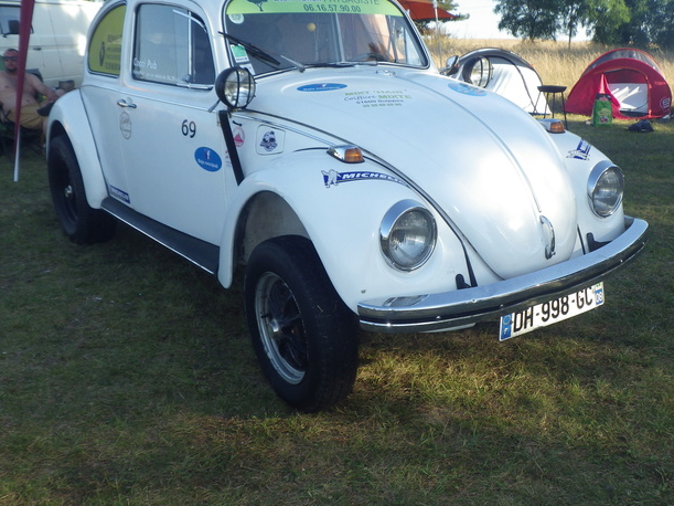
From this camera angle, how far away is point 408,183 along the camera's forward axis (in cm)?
298

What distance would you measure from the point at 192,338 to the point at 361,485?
5.43ft

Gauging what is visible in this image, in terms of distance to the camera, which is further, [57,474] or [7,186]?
[7,186]

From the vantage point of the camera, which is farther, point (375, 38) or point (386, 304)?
point (375, 38)

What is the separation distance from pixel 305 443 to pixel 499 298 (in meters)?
1.02

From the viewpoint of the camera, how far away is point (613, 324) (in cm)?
398

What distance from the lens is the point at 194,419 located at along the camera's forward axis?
3.14 m

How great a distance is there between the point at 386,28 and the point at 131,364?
2.53 m

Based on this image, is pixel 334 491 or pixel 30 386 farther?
pixel 30 386

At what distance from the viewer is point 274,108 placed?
3.49 m

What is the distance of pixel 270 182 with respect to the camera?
3027mm

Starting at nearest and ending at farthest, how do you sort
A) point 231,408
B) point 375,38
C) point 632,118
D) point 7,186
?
point 231,408, point 375,38, point 7,186, point 632,118

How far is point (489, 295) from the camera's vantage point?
2.68 m

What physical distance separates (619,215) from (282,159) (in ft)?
5.80

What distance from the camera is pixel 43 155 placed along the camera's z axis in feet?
31.8

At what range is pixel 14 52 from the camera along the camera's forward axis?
9.30 m

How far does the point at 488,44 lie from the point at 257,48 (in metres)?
42.0

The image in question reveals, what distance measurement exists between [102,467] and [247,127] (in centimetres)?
174

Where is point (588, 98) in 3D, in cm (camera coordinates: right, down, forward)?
(544, -333, 1465)

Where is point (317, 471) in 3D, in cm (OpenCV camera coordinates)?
(-8, 87, 275)

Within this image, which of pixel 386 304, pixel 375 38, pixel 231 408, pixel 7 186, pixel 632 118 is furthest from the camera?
pixel 632 118

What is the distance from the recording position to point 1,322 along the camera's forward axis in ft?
14.0

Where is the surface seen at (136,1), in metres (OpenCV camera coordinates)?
(-1.31, -1.64, 4.59)
